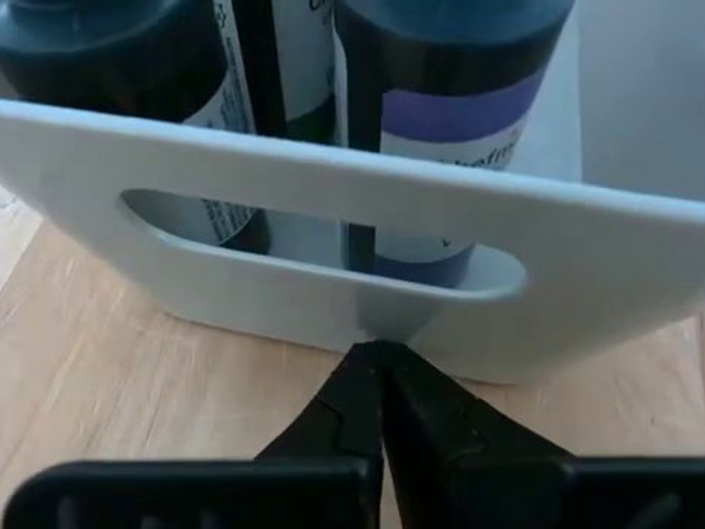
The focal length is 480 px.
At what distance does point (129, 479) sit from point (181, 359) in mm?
97

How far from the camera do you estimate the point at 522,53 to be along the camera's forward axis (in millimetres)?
63

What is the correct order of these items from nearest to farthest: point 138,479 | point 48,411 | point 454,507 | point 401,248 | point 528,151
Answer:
1. point 138,479
2. point 454,507
3. point 401,248
4. point 48,411
5. point 528,151

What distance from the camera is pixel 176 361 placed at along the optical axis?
0.414ft

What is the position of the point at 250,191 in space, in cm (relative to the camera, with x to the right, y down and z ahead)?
(-1.4, -1.0, 6.3)

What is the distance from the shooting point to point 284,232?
142 mm

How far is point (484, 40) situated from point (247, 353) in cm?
9.6

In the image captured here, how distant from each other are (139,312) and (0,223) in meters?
0.060

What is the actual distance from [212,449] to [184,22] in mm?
94

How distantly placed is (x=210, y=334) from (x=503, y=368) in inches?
3.01

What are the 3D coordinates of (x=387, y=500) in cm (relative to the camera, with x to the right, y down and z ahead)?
(0.8, 5.5, 11.0)

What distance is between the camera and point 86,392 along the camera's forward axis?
12.1cm

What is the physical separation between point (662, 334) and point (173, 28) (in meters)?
0.138

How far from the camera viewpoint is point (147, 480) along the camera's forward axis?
0.035m

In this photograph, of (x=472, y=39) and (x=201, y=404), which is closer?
(x=472, y=39)

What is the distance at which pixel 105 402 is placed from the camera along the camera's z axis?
120 millimetres

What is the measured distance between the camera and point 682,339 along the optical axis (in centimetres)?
13.3

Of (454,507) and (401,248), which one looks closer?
(454,507)

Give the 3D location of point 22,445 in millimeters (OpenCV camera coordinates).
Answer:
(-83, 45, 114)

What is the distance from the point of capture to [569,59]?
0.580ft

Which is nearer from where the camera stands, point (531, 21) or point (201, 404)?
point (531, 21)

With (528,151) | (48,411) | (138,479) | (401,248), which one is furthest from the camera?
(528,151)

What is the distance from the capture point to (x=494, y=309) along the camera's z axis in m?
0.082
